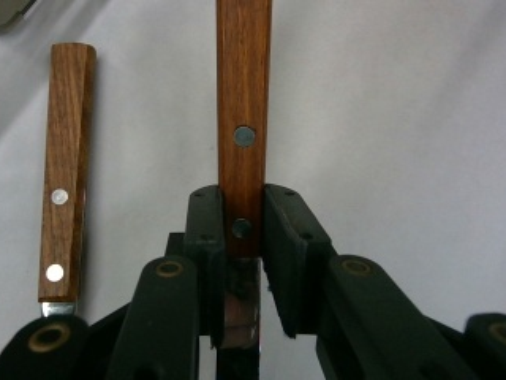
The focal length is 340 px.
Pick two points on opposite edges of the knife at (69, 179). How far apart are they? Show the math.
Actual size ≈ 1.4 cm
Edge pixels: (45, 178), (86, 181)
Size in pixels = √((86 − 45)² + (181 − 178)²) = 41 px
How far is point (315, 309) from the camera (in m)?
0.071
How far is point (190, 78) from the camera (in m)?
0.142
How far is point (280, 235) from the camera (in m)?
0.079
